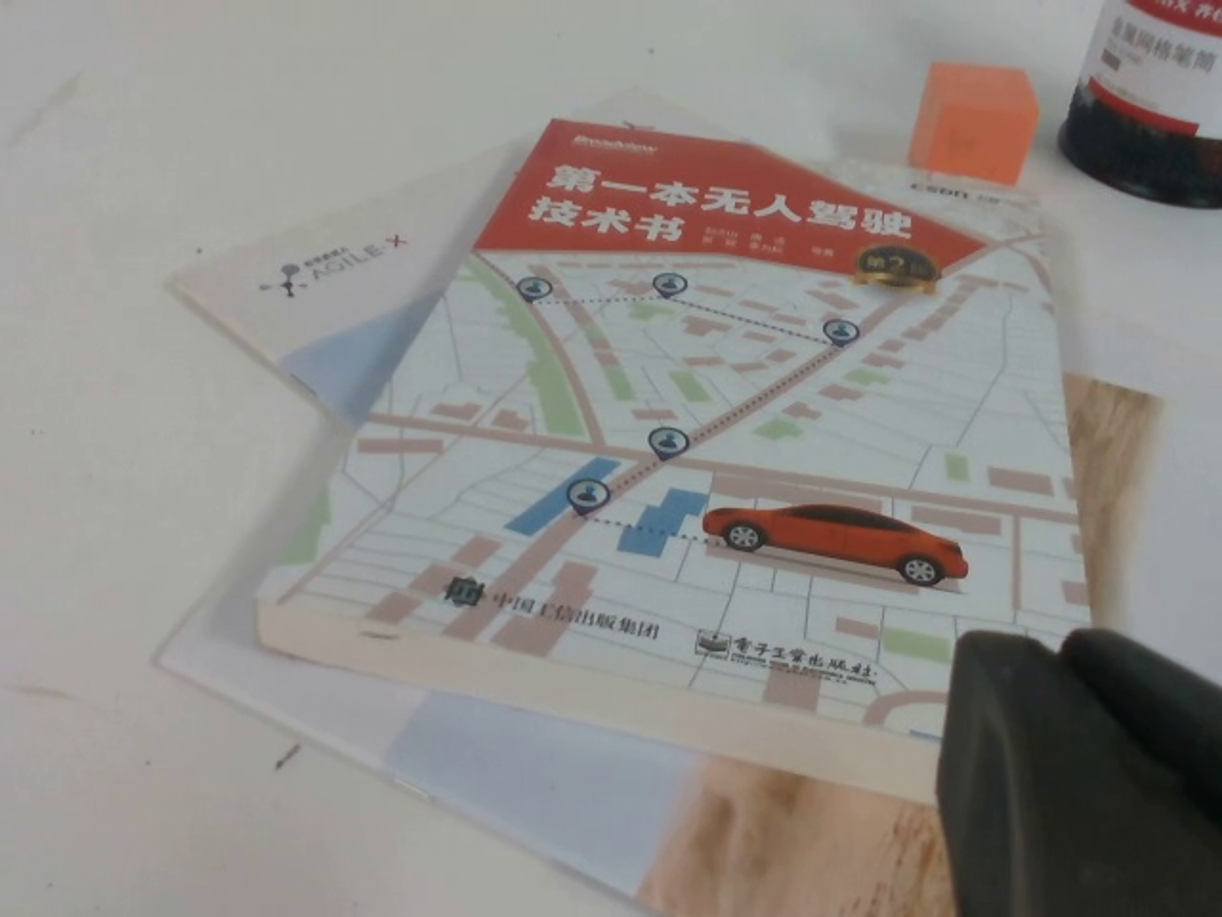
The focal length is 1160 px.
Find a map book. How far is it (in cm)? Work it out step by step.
Location: (694, 476)
Edge pixels: (400, 366), (1077, 523)
Size in the image = √((1077 − 400)² + (523 − 366)²) = 695 px
Actual size ≈ 18.9 cm
Distance from the camera = focal length × actual size ÷ size in the image = 1160 × 18.9 ÷ 695 = 31.5 cm
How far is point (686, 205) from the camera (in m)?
0.415
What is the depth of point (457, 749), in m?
0.255
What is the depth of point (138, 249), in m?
0.411
